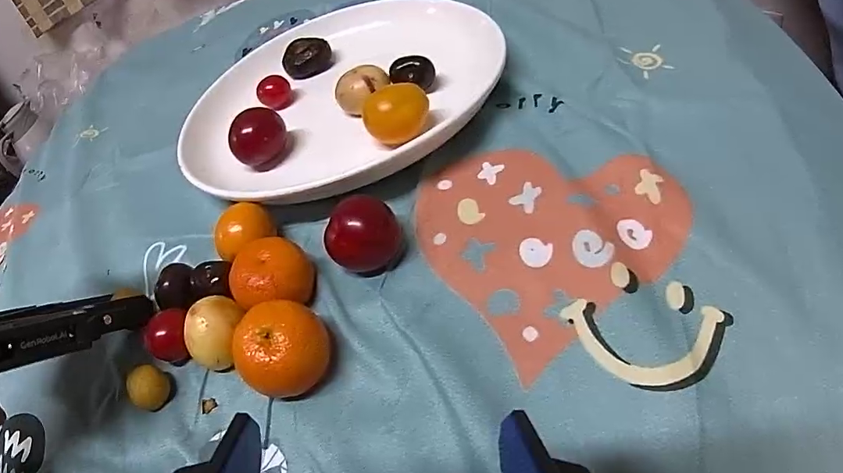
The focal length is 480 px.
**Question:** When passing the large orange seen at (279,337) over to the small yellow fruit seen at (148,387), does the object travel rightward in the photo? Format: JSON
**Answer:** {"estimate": "no"}

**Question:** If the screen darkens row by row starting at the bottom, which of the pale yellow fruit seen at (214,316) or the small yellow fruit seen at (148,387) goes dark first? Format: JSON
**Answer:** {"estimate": "the small yellow fruit"}

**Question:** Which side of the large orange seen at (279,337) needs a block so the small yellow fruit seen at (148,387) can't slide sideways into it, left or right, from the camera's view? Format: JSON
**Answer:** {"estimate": "left"}

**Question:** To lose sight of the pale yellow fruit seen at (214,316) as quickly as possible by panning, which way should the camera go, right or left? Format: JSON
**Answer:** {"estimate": "right"}

